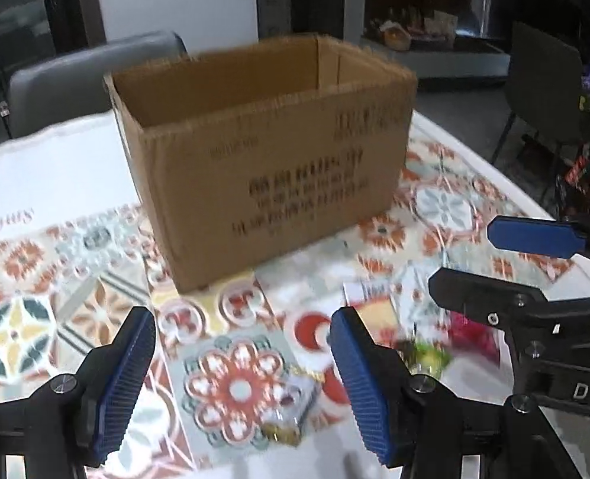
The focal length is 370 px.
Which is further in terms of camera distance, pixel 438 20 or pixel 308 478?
pixel 438 20

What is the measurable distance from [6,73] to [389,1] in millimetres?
2440

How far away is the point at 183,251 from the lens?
0.844 ft

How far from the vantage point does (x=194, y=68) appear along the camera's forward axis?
0.310m

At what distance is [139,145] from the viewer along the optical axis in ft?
0.625

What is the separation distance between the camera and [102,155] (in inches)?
17.89

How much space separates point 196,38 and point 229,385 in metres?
1.342

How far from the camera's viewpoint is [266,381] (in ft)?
0.809

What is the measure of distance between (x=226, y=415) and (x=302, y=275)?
138mm

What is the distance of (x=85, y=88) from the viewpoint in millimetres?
554

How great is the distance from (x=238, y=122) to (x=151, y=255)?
176mm

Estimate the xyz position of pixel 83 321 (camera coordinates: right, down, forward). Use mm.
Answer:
(-178, 73, 267)

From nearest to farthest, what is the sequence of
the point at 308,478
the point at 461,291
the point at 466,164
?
the point at 461,291, the point at 308,478, the point at 466,164

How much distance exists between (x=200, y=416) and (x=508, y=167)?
6.966ft

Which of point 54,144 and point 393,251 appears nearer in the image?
point 393,251

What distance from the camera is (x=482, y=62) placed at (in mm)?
2421

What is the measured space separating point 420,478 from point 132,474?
0.212 meters

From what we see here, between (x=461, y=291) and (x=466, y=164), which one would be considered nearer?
(x=461, y=291)

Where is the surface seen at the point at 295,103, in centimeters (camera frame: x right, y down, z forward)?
(0.2, -8.8, 22.4)

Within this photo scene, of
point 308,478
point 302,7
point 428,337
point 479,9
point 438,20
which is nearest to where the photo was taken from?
point 308,478

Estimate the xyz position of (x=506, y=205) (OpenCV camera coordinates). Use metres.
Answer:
(0.270, -0.039, 0.403)

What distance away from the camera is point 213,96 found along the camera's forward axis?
34.0 centimetres

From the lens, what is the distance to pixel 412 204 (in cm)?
39.5
